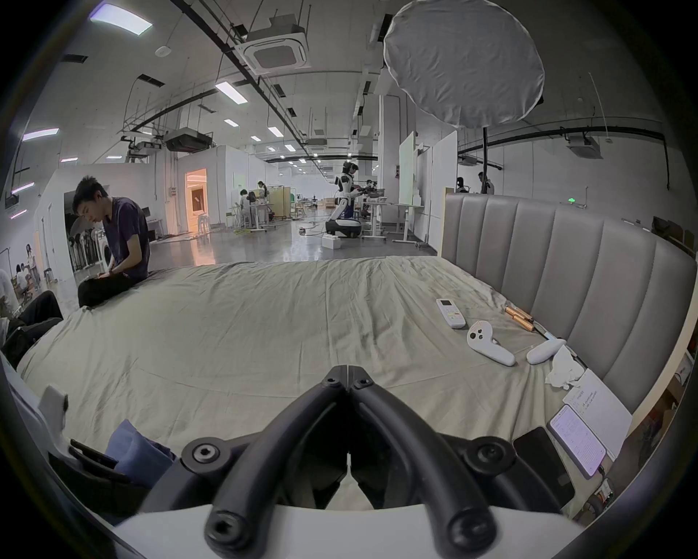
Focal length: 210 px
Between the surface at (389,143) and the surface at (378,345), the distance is 6.12 m.
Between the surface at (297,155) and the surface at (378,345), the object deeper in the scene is the surface at (297,155).
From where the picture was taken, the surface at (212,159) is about 5.17 m away.
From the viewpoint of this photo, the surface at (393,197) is 5.26 m away.
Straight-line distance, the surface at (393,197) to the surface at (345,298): 5.33 m.
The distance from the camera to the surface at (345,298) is 0.61 m.
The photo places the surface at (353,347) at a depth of 0.41 m.
